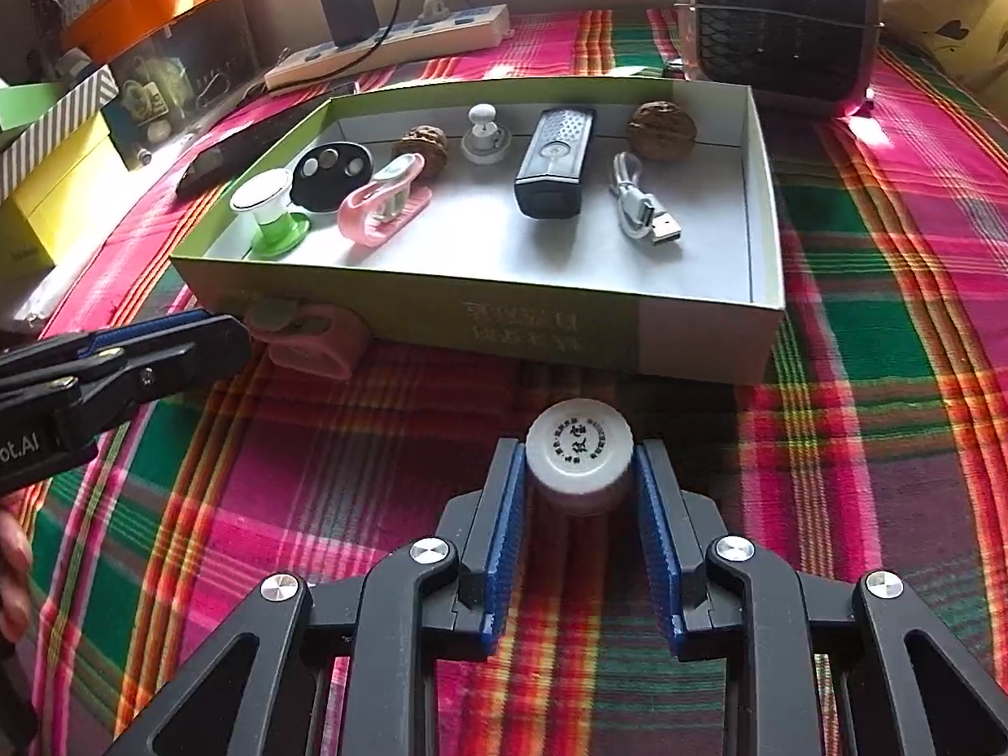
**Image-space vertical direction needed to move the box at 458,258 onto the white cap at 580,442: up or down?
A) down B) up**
A

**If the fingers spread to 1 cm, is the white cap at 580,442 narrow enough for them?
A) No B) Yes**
A

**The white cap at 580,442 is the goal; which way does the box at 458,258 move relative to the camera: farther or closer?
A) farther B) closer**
B

